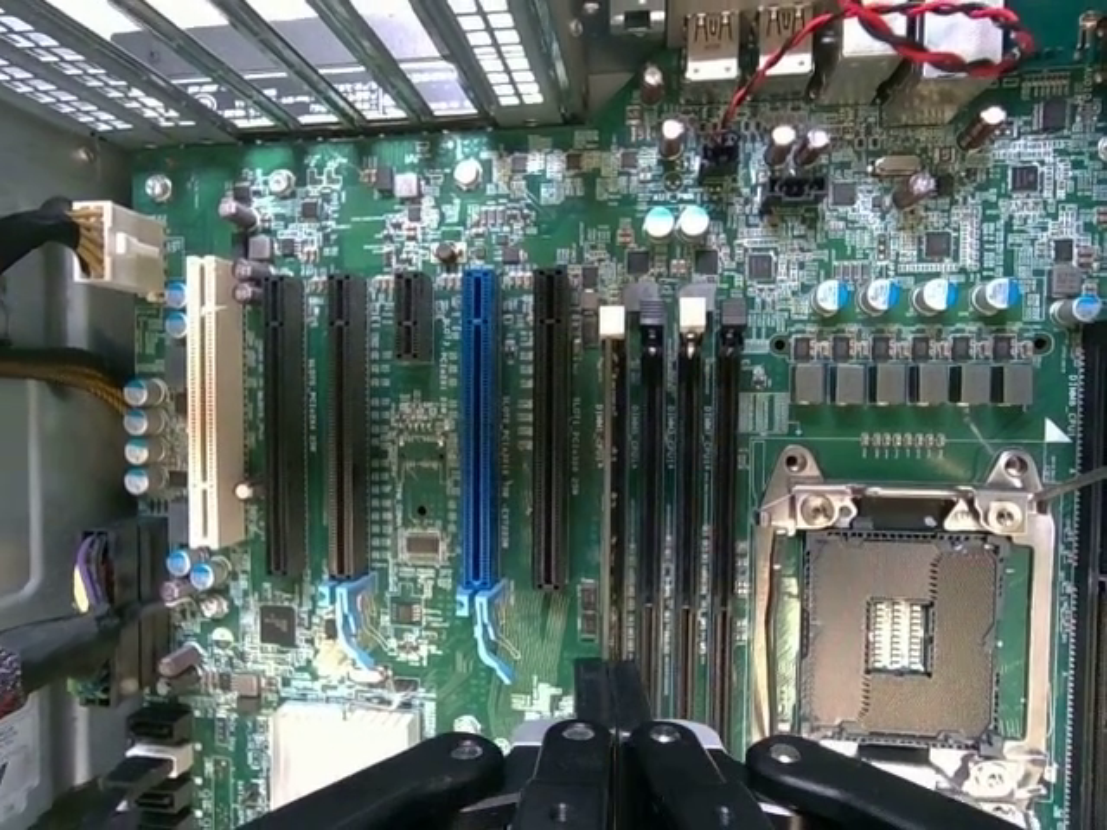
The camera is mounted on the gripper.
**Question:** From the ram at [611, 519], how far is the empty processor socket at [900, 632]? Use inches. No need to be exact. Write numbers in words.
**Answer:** Three inches

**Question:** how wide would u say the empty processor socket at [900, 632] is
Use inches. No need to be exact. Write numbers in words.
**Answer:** Two inches

